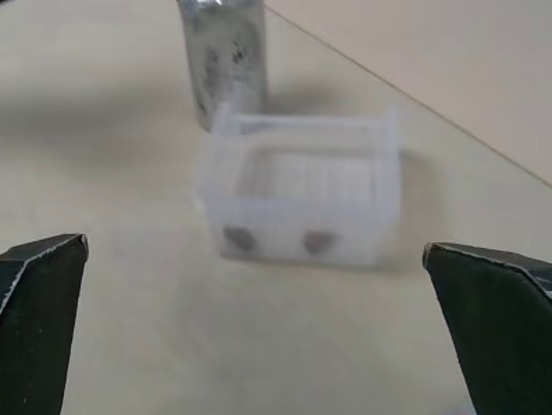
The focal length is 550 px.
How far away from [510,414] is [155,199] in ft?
0.858

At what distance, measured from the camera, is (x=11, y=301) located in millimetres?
65

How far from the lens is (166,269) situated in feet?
0.920

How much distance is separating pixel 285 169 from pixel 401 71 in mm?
135

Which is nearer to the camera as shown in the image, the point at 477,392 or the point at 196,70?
the point at 477,392

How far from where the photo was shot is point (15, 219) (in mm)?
308

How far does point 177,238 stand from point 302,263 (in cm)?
6.9

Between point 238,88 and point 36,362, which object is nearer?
point 36,362

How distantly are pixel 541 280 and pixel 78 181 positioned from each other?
0.986 feet

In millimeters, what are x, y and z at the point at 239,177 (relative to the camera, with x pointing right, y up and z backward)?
(-22, 18, -324)

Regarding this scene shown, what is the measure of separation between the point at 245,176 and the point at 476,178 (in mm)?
129

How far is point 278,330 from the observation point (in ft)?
0.832

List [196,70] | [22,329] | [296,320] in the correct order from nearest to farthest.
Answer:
[22,329] → [296,320] → [196,70]

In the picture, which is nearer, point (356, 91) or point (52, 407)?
point (52, 407)

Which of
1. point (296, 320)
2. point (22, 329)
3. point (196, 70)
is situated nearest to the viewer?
point (22, 329)

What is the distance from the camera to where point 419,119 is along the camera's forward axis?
1.188 ft

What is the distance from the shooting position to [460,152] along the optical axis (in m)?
0.337

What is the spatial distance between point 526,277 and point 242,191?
244 millimetres

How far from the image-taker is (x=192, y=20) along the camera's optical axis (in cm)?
32.8

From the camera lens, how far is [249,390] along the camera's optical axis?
23.1 centimetres

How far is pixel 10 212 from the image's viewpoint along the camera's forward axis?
31.2 cm

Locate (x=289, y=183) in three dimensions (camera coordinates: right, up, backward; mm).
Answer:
(7, 14, -319)

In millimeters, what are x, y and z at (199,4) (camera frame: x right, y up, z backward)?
(-45, 120, -320)
